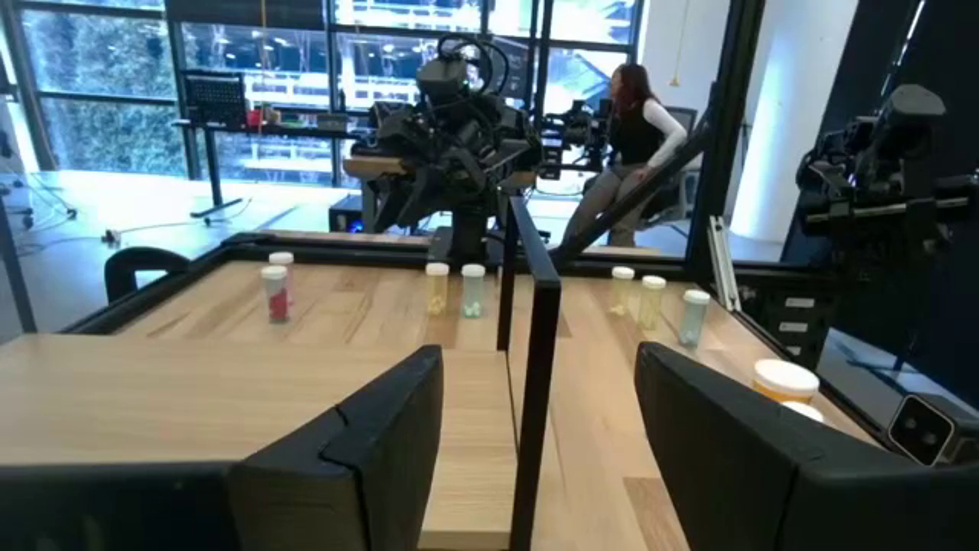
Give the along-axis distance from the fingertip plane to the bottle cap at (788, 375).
23.4 centimetres
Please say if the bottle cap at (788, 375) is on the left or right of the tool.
right
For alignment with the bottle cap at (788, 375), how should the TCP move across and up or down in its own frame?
right: 21.5 centimetres, down: 14.2 centimetres
